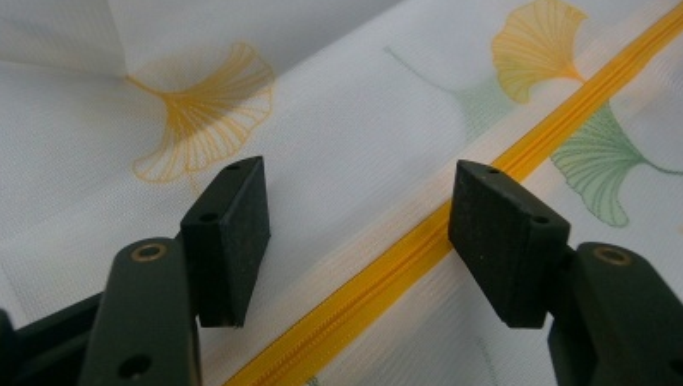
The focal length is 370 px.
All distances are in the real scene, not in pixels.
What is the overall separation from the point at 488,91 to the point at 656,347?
0.132 meters

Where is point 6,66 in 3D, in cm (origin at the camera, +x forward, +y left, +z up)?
(13.8, 12.6, 4.8)

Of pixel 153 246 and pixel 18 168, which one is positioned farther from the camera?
pixel 18 168

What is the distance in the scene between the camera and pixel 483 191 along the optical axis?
9.2cm

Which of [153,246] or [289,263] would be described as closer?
[153,246]

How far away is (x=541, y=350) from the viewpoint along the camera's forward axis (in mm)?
121

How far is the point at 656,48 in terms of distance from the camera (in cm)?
18.2

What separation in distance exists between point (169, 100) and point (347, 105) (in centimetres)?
7.1

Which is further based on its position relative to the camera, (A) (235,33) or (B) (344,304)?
(A) (235,33)

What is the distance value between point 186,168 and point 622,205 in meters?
0.168

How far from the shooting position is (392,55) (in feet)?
0.538

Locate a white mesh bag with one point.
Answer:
(340,127)

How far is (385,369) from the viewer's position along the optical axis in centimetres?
11.9

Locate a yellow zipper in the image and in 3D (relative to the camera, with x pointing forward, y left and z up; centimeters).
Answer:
(417, 249), at (13.3, -2.7, -2.0)

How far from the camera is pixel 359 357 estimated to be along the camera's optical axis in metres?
0.118

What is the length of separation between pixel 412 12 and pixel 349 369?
152 mm

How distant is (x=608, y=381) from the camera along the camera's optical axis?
0.055m

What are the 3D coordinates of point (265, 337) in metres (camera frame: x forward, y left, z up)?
(0.116, 0.024, -0.045)

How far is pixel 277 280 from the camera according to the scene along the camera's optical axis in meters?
0.123
